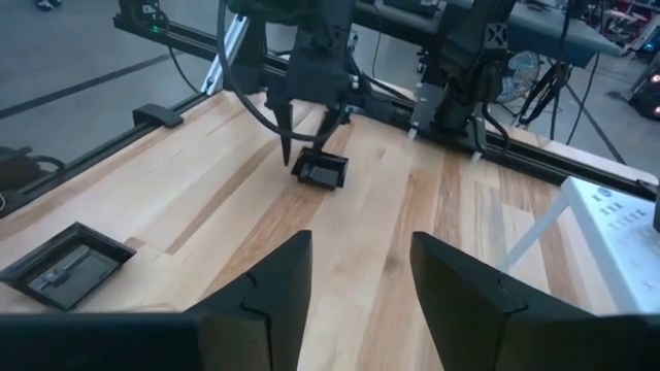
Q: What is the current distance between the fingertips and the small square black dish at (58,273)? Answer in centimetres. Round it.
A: 26 centimetres.
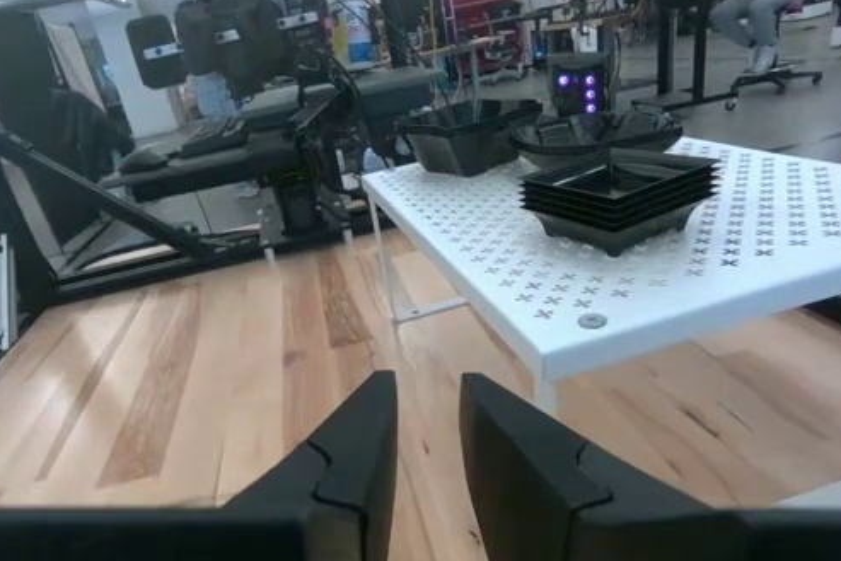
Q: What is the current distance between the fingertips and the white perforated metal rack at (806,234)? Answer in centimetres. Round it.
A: 21 centimetres.
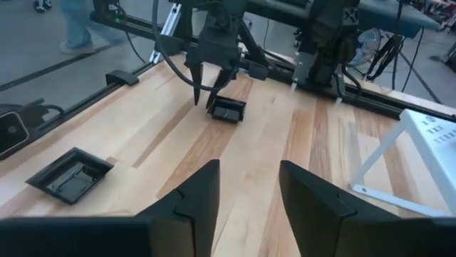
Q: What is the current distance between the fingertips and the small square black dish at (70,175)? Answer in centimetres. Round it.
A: 26 centimetres.
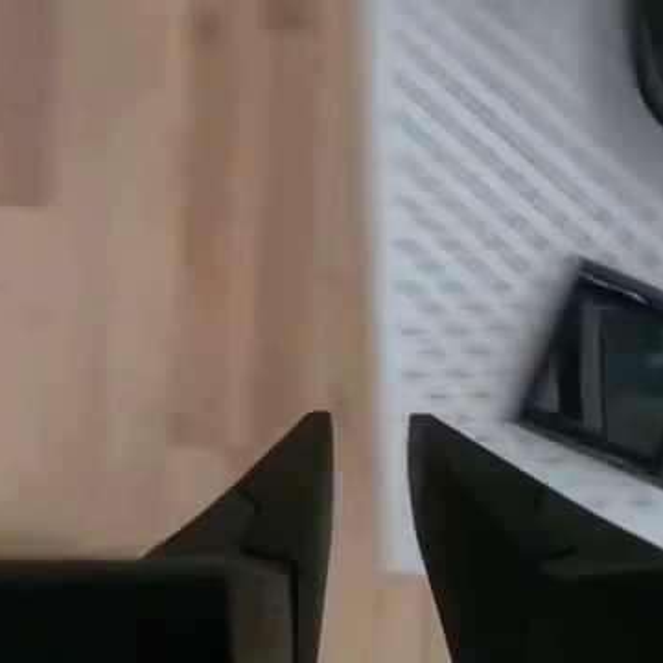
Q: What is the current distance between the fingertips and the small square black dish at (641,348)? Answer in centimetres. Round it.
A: 15 centimetres.
